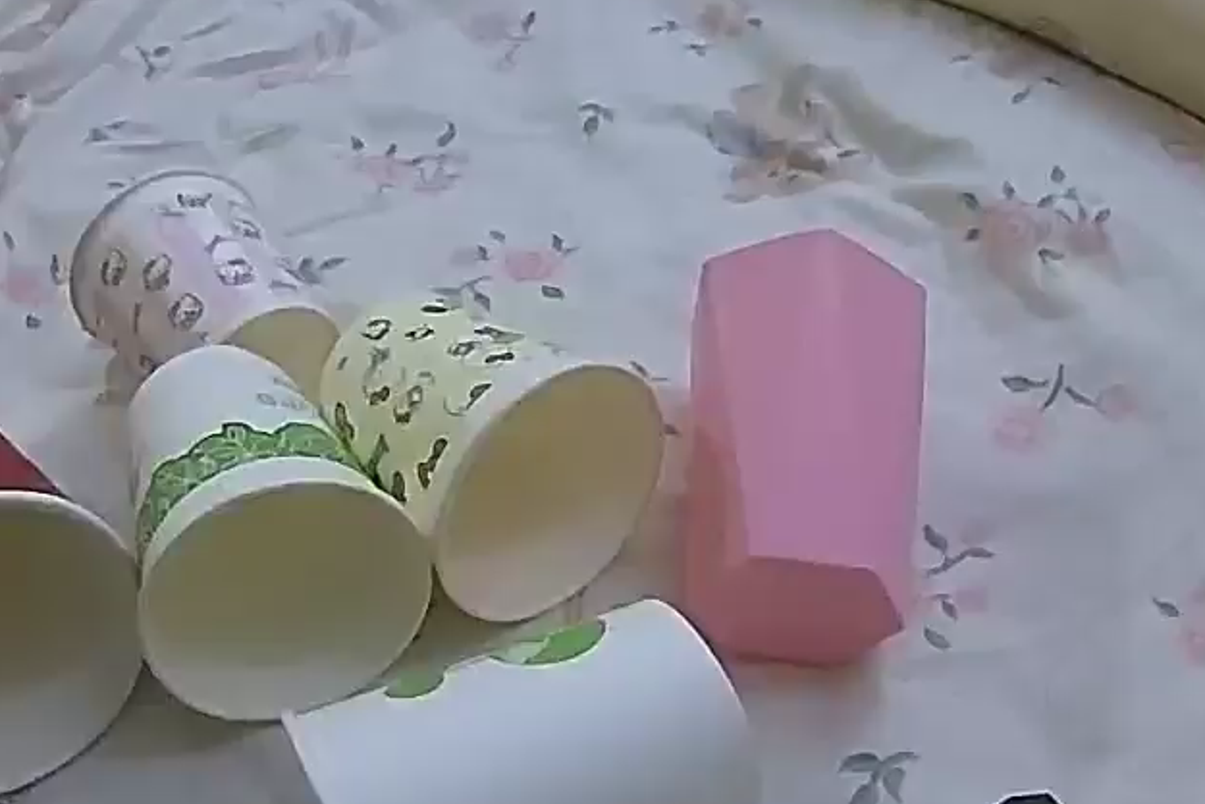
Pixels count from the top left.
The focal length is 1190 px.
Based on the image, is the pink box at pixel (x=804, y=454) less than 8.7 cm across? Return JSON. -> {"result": true}
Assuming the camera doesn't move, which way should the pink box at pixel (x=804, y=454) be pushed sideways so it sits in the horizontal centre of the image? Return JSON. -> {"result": "left"}
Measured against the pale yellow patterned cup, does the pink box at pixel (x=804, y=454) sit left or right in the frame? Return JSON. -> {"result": "right"}
